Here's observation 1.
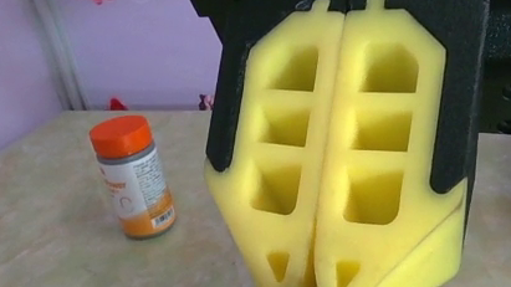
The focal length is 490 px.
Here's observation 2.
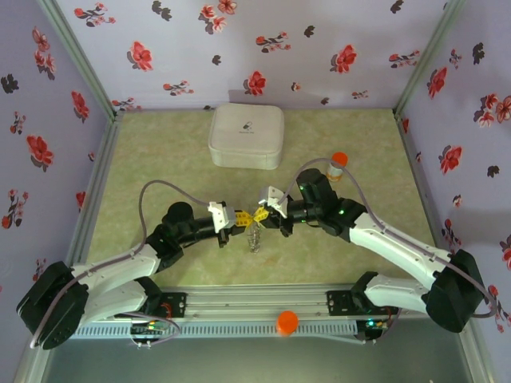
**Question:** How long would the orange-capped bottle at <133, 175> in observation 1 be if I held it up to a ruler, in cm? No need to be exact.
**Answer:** Approx. 12 cm

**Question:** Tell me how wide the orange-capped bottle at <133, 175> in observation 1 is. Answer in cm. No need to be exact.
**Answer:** Approx. 5 cm

